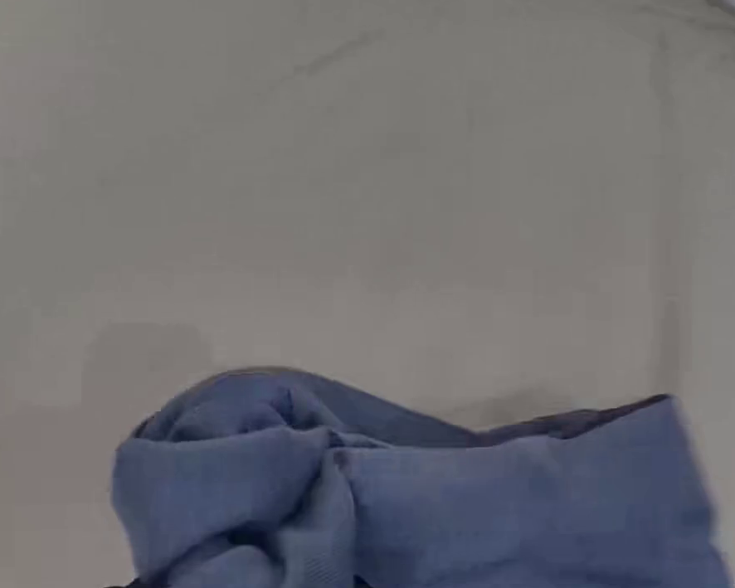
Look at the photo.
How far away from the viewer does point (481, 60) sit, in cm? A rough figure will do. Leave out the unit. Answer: 34
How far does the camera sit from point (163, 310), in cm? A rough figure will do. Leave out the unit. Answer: 20
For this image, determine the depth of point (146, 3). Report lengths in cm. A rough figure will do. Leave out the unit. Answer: 32
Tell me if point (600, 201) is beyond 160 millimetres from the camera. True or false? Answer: True
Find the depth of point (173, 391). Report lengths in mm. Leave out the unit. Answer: 182
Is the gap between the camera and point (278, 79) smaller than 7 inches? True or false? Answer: False
